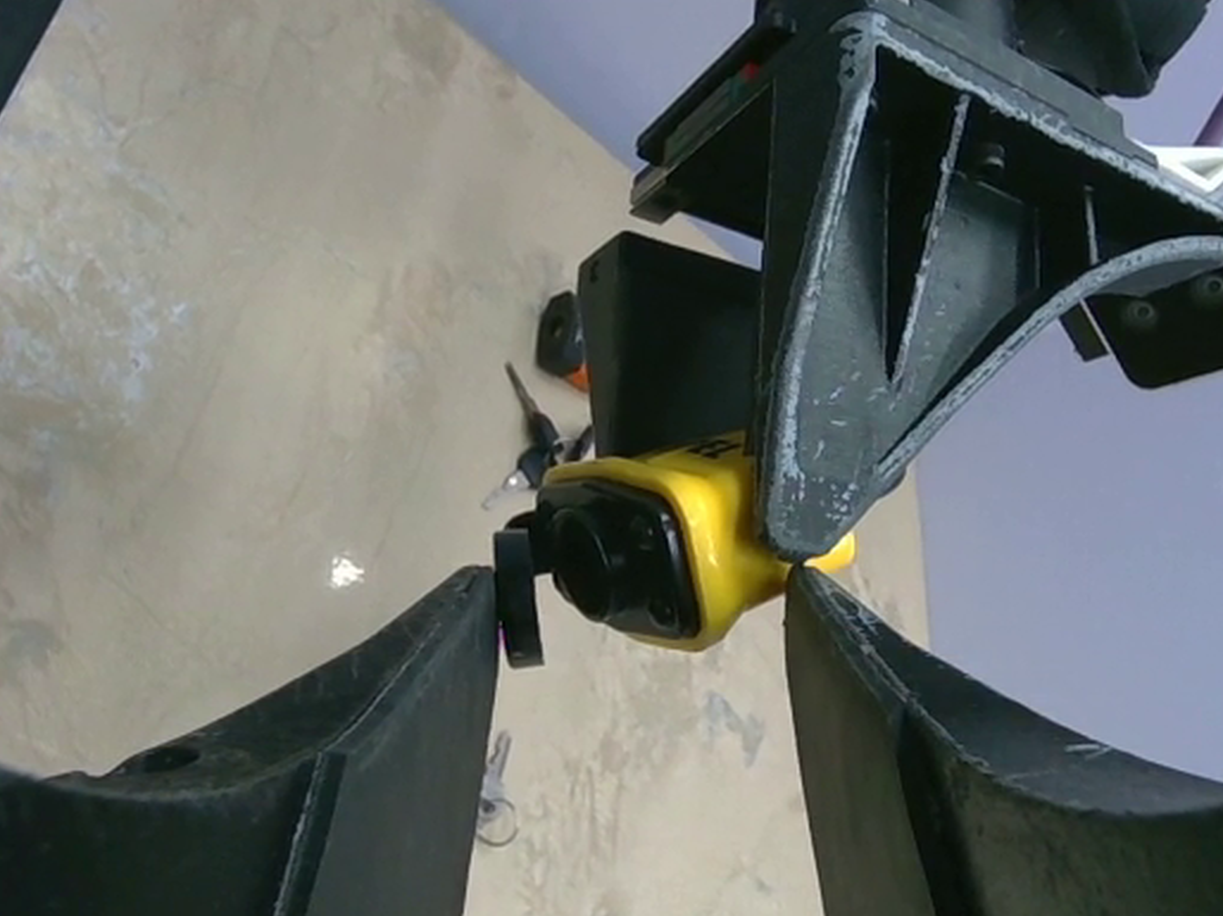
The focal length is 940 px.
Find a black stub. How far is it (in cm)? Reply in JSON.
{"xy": [512, 543], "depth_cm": 14.6}
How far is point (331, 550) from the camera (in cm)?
38.7
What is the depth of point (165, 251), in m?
0.37
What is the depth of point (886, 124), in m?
0.15
